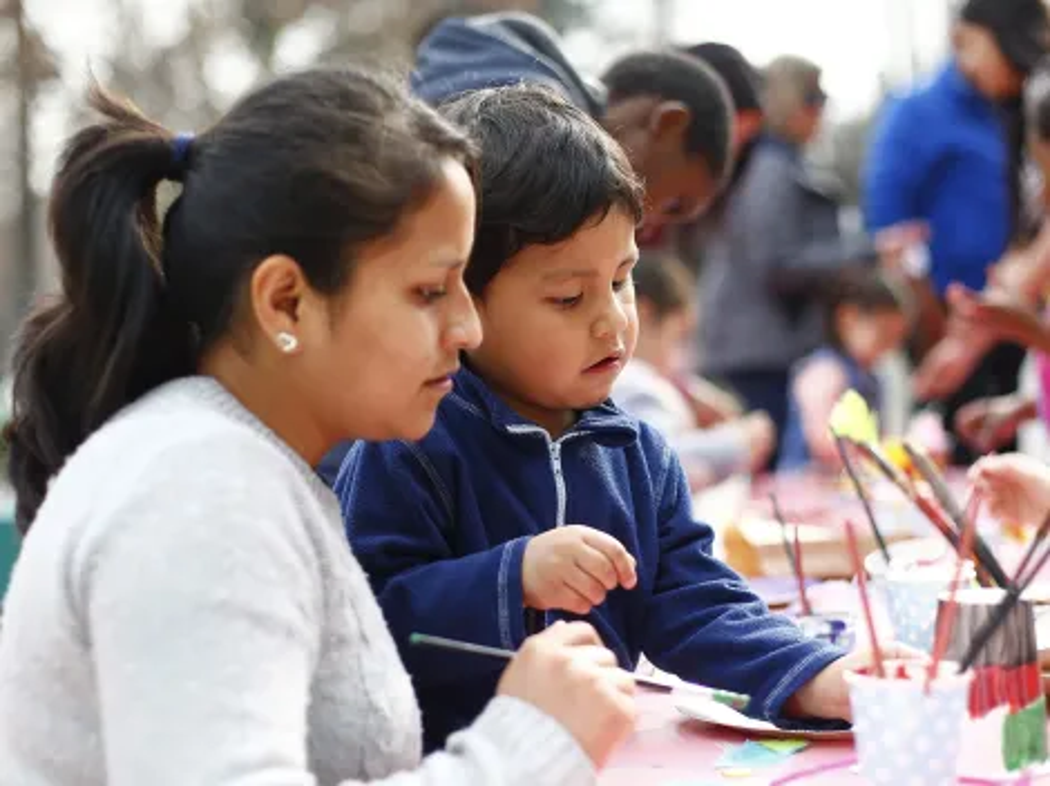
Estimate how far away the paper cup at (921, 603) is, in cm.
151.1
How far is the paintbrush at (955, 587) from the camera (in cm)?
122.2
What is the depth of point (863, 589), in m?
1.22
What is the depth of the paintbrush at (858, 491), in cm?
162.5
